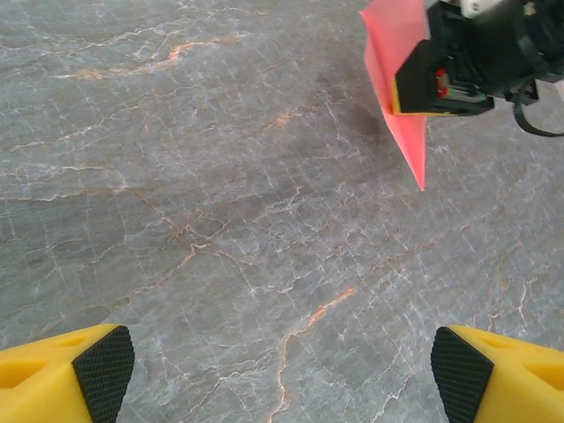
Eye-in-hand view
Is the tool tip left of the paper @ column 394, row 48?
yep
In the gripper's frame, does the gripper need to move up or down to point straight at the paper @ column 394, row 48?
up
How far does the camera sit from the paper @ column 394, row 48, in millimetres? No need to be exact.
334
